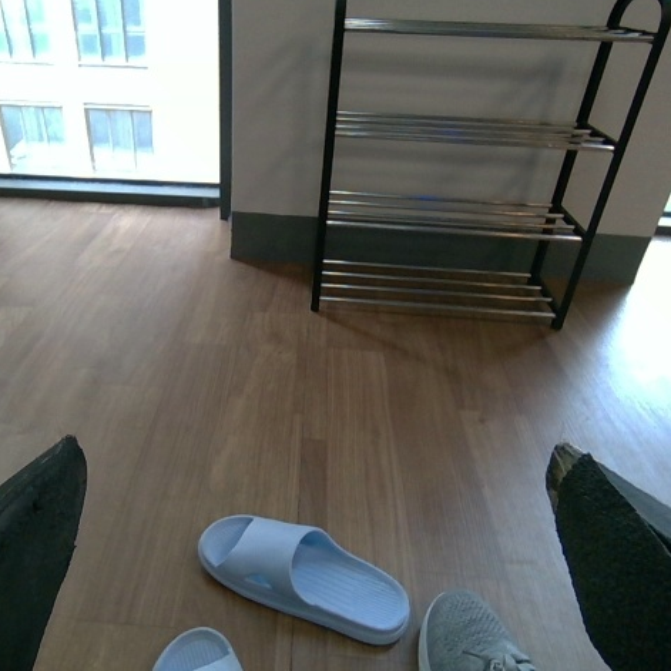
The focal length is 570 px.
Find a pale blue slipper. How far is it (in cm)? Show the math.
Position in the image: (281, 564)
Edge pixels: (204, 534), (409, 610)
Size in the image = sqrt((409 - 204)^2 + (610 - 534)^2) = 219 px
True size ≈ 23.7 cm
Distance from the camera = focal length * true size / size in the image = 570 * 23.7 / 219 = 61.7 cm
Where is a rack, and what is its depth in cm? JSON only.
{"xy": [351, 289], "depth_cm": 121.4}
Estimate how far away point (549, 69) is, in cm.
99.5
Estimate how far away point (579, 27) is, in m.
0.867
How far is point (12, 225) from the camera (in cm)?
160.5
